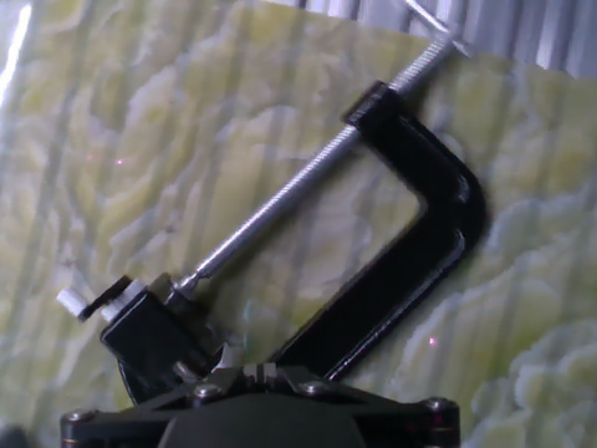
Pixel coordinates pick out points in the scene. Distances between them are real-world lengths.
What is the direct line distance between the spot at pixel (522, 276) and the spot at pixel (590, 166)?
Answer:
92 millimeters
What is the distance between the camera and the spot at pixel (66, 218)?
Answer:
415 millimeters
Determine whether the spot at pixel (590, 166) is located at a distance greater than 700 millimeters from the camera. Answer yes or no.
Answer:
No
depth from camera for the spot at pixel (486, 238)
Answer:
414 millimeters
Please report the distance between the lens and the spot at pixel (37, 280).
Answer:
416 millimeters
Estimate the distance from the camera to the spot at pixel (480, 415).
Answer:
421 millimeters
